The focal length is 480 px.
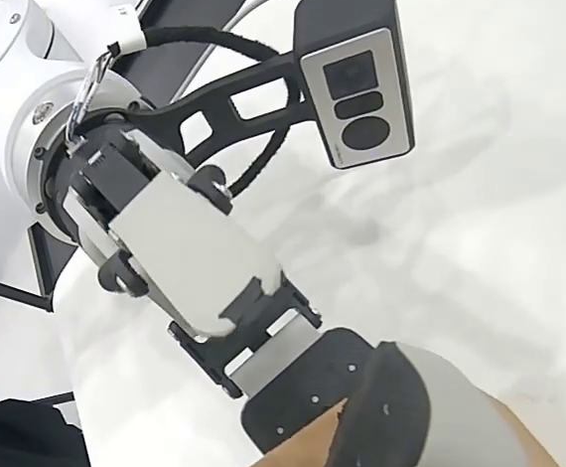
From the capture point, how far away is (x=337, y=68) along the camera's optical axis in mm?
190

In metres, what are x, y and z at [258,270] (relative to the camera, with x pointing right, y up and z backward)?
(-0.005, -0.007, -0.088)

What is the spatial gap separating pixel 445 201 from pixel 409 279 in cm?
4.2

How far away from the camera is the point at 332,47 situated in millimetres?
183

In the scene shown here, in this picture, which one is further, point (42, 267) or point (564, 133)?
point (42, 267)

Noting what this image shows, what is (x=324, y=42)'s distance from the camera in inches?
7.18

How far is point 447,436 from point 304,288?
0.671 feet

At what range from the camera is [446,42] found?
0.967 ft

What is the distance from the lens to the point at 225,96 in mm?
215

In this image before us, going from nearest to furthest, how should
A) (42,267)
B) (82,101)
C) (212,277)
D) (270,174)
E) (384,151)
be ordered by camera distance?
(212,277) < (82,101) < (384,151) < (270,174) < (42,267)

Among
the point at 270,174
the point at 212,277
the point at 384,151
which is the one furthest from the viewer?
the point at 270,174

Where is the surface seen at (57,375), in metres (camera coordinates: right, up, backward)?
(-0.715, -0.451, -1.372)

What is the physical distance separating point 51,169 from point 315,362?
13.8cm

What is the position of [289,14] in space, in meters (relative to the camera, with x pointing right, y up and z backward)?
(0.002, 0.156, -0.384)

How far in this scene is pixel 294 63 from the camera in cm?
19.0

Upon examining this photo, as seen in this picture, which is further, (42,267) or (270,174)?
(42,267)

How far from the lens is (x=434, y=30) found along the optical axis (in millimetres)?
303

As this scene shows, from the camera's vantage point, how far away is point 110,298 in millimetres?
399

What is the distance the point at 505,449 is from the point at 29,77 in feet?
0.743

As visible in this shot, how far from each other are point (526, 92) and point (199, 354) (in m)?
0.193

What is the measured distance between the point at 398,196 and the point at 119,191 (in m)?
0.172

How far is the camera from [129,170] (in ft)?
0.467
